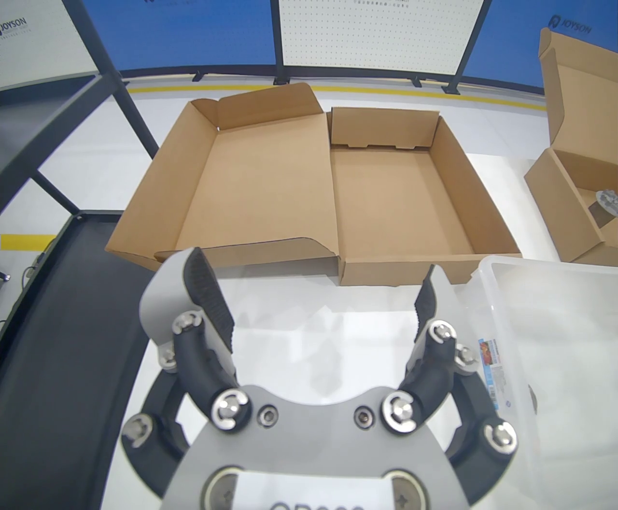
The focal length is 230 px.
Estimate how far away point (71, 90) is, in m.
0.298
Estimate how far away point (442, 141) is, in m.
0.400
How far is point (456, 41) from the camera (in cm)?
131.9
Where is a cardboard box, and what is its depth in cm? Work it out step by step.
Location: (241, 181)
Edges: (149, 169), (489, 197)
Span in the image = √((489 − 149)² + (197 − 169)²) = 341 px
Real span ≈ 45.9 cm
Distance = focal length × real span / span in the image = 230 × 45.9 / 341 = 31.0 cm
